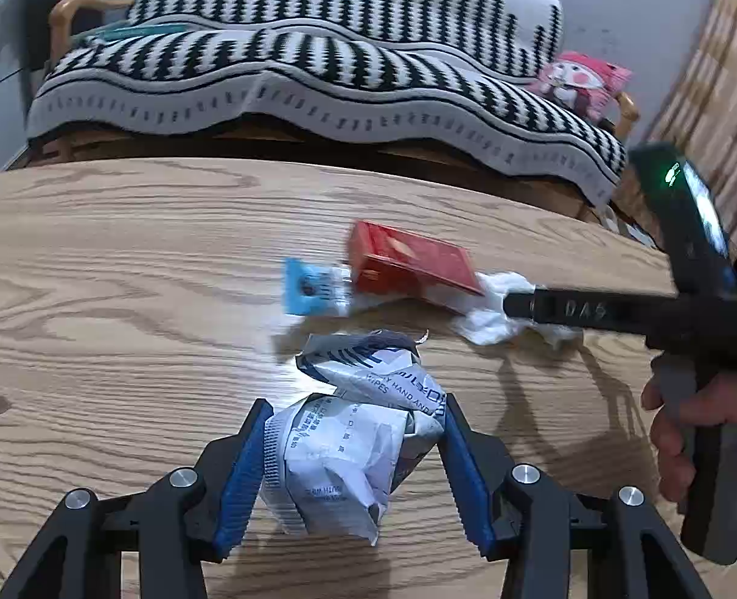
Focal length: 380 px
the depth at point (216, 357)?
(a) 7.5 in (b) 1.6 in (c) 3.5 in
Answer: a
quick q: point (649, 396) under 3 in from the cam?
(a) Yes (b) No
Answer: b
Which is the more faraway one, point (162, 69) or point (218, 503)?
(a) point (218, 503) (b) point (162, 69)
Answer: b
